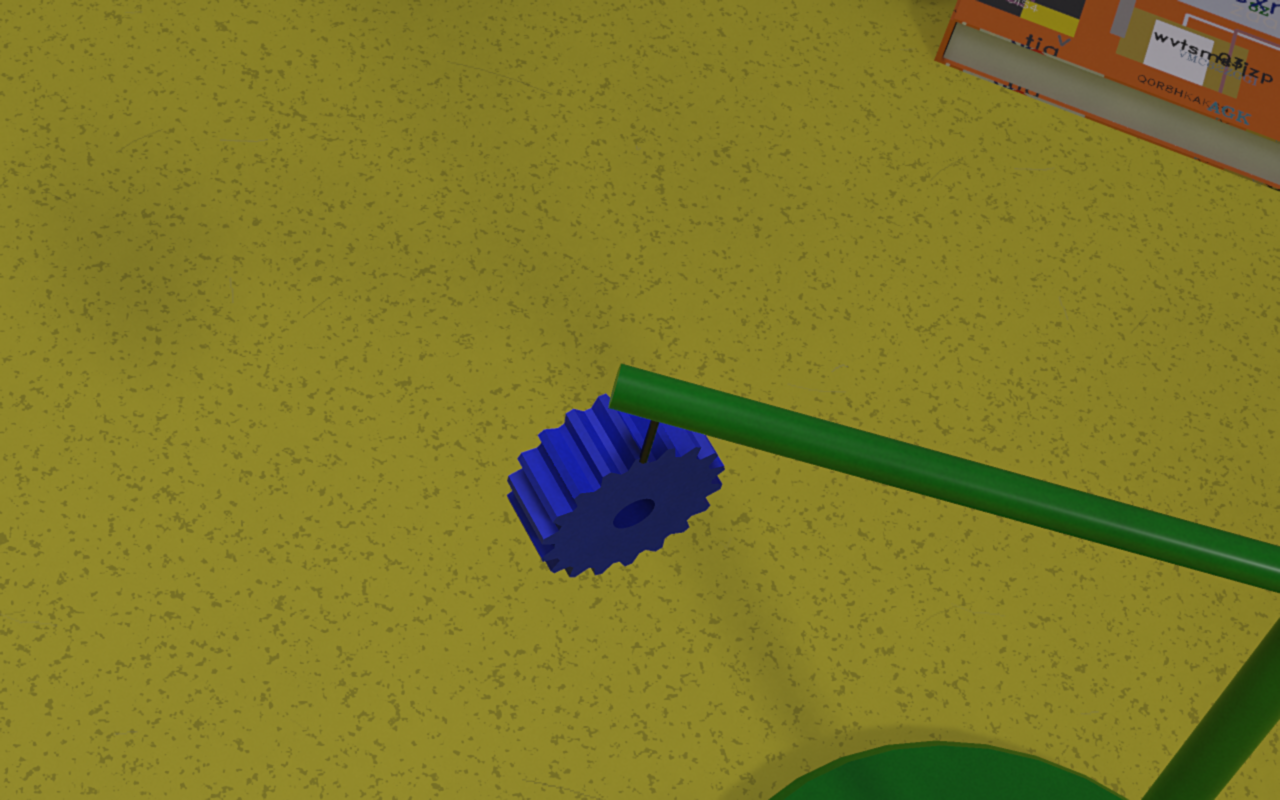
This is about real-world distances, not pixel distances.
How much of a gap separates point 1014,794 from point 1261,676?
0.570ft

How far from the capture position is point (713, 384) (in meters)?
0.639

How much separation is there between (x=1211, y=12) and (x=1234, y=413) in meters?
0.156

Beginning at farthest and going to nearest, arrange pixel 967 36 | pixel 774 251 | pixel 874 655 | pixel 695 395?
pixel 967 36, pixel 774 251, pixel 874 655, pixel 695 395

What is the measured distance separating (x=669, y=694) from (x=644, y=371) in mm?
223

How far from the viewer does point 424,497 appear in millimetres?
597

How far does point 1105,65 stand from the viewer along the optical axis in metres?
0.723

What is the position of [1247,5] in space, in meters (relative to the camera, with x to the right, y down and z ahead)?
(0.203, -0.132, 0.755)

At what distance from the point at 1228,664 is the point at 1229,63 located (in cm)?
22.1

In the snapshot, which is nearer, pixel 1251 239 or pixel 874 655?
pixel 874 655

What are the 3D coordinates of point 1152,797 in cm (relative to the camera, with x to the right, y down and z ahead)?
(9.8, 7.6, 43.3)

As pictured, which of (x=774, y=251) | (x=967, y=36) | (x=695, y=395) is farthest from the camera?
(x=967, y=36)

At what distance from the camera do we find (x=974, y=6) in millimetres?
729

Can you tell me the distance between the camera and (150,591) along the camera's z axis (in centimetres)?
56.5

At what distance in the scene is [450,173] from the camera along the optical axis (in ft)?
2.196

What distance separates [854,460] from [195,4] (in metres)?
0.391

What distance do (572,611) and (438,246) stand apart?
0.126m

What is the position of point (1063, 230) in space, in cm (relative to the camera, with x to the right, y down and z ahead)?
(13.1, -5.3, 70.2)

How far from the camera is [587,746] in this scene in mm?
561

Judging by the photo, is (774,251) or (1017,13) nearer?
(774,251)

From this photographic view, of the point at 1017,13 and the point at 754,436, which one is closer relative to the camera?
the point at 754,436

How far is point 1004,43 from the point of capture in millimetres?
727

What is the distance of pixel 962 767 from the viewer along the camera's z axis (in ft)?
1.839
